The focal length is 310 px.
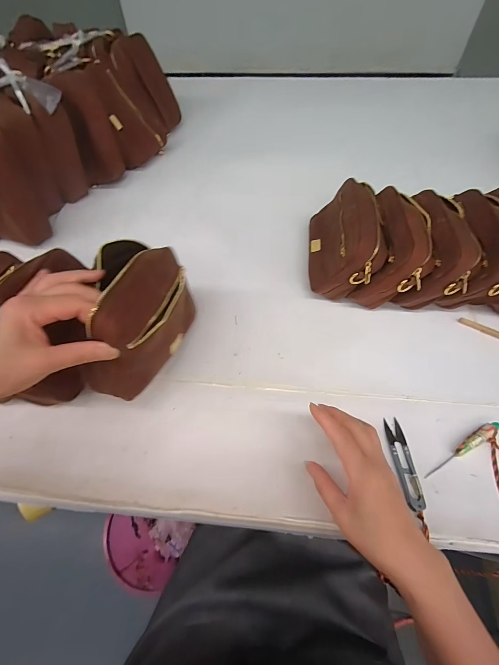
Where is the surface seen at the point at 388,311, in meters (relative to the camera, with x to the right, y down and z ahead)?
(0.224, -0.034, 0.501)

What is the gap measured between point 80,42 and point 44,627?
1244mm

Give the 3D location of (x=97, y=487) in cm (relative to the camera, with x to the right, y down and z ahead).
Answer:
(-17.6, 17.9, 35.8)

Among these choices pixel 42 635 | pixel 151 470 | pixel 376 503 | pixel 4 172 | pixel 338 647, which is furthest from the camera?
pixel 42 635

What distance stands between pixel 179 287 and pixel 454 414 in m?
0.39

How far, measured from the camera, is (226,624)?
433 mm

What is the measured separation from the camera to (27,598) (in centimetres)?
63.0

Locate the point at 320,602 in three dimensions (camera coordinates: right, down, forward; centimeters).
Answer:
(10.2, 38.4, 44.2)

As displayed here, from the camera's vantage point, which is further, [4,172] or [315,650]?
[4,172]

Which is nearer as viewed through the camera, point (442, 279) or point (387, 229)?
point (442, 279)

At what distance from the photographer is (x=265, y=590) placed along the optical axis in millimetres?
454

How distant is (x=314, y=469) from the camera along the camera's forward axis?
0.32m

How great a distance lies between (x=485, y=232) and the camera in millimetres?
455

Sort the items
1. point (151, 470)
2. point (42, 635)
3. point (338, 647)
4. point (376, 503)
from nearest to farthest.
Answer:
1. point (376, 503)
2. point (151, 470)
3. point (338, 647)
4. point (42, 635)

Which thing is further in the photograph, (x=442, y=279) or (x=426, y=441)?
(x=442, y=279)

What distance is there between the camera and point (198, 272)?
1.802 ft

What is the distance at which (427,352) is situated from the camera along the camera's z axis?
19.22 inches

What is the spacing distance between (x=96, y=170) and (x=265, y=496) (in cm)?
73.0

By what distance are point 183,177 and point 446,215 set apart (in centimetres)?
56.9

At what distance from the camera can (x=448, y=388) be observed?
0.48 meters

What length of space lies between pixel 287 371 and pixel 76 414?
289 mm

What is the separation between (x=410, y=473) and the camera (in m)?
0.36

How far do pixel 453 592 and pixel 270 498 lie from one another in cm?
17.7
